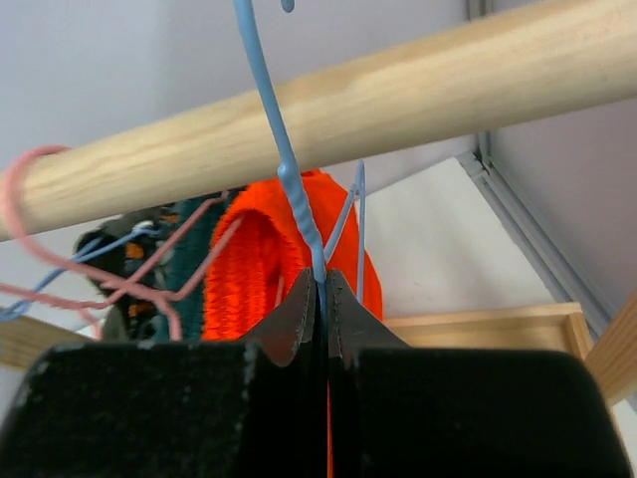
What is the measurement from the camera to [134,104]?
0.540 meters

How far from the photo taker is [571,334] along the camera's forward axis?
526 mm

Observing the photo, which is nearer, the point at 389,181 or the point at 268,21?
the point at 268,21

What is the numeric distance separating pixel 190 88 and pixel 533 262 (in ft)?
2.039

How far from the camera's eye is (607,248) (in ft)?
1.773

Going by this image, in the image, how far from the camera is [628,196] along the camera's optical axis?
1.506 feet

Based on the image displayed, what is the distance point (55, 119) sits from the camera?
52.8 centimetres

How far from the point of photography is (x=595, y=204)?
531mm

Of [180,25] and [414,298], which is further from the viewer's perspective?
[414,298]

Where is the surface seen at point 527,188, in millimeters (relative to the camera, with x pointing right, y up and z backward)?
(403, 109, -724)

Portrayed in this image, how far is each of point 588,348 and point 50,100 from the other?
78.9 cm

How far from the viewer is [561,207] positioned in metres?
0.628

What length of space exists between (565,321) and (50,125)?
78.7cm

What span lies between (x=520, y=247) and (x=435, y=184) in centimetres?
21.8

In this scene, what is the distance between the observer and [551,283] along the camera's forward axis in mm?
627

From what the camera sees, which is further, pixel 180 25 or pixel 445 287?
pixel 445 287

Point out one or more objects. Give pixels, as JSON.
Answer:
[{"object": "wooden rail", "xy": [300, 130]}, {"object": "blue hanger", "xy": [290, 169]}]

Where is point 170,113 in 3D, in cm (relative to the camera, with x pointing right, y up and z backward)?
(-21.8, 19.6, -56.3)
